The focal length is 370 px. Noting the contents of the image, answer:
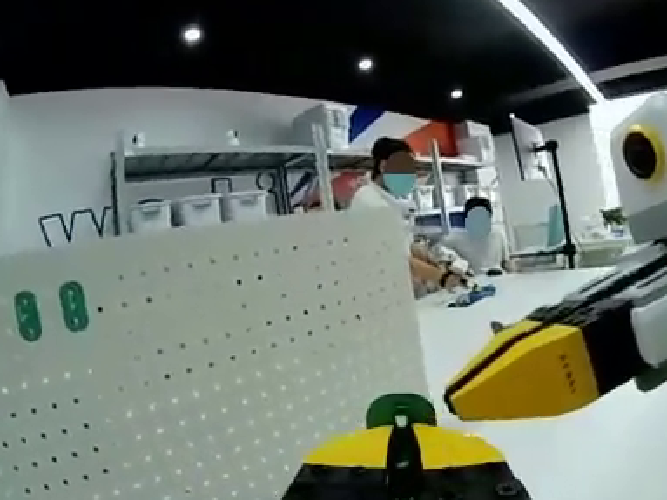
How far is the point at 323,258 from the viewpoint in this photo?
1.499ft

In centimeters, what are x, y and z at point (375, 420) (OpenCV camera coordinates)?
(1.3, 5.9, 11.7)

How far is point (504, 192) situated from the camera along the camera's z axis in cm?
488.9

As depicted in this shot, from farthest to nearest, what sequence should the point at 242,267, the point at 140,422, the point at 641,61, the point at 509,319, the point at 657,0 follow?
the point at 641,61
the point at 657,0
the point at 509,319
the point at 242,267
the point at 140,422

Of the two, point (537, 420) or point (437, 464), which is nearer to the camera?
point (437, 464)

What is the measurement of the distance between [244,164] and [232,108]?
0.620 metres

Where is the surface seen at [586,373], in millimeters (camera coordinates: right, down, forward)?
(78, 40, 92)

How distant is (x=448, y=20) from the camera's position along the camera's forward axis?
114.19 inches

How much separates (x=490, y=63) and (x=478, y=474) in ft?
15.524

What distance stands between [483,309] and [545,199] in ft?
13.115

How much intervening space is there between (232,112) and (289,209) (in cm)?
103.3

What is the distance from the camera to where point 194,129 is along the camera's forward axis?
2811 mm

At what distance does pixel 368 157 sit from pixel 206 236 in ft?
9.925

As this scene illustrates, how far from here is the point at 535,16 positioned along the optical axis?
209.3 cm

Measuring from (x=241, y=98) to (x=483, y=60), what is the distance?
2.773 meters

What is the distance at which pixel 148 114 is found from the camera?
2.557 m

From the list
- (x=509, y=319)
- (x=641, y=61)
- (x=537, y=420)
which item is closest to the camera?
(x=537, y=420)

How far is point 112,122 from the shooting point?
236.5 cm

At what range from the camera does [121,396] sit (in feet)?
0.971

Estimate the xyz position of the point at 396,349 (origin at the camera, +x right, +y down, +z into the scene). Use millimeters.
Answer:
(89, 146, 522)

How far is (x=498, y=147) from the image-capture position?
218.61 inches

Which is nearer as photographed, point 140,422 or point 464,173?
point 140,422

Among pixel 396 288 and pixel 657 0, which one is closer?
pixel 396 288
